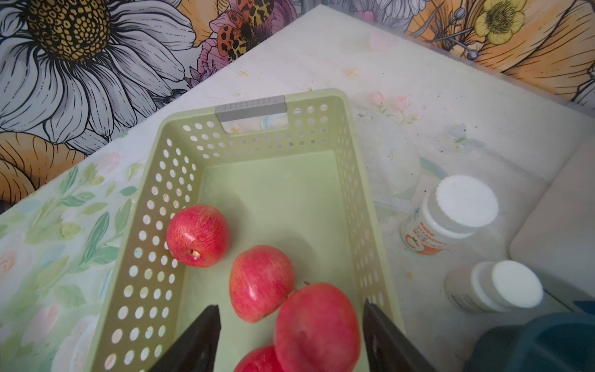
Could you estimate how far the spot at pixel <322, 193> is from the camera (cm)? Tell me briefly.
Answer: 26.3cm, roughly.
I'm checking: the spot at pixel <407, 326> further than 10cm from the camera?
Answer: Yes.
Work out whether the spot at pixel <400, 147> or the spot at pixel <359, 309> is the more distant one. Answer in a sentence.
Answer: The more distant is the spot at pixel <400, 147>.
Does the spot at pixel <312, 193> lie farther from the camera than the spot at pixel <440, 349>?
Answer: Yes.
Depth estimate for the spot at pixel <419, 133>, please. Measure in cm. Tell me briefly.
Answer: 28.8cm, roughly.
